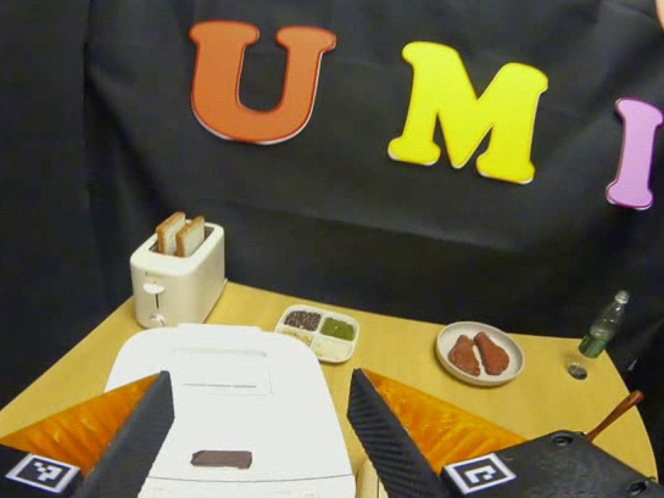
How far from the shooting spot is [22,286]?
2.260 ft

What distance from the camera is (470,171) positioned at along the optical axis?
78.2cm

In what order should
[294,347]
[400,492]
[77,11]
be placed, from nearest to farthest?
[400,492], [294,347], [77,11]

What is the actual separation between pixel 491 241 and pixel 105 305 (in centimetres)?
103.2

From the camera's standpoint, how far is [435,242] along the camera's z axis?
2.760 feet

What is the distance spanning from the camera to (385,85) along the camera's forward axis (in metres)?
0.73

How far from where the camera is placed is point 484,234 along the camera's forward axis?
32.77 inches

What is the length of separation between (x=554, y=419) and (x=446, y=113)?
0.71 m

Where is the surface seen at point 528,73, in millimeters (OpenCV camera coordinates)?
(440, -405, 681)

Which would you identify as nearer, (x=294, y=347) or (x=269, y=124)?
(x=294, y=347)

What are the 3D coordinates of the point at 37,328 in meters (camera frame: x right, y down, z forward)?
(-0.722, 0.252, 0.753)

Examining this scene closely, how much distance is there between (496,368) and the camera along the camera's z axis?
2.139 ft

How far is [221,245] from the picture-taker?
69.0cm

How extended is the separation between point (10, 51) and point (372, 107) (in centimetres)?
76.8

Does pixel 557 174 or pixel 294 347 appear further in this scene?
pixel 557 174

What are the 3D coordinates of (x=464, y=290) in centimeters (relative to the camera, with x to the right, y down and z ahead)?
(31.8, 11.6, 88.7)

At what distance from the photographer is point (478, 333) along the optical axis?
756mm

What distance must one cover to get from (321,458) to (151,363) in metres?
0.22

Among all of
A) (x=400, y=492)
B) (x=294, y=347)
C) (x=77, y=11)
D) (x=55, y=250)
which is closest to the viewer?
(x=400, y=492)

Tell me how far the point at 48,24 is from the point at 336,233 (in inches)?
32.64

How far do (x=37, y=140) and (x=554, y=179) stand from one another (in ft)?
3.73

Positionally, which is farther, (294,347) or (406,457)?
(294,347)

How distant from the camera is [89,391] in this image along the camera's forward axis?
47.3 centimetres
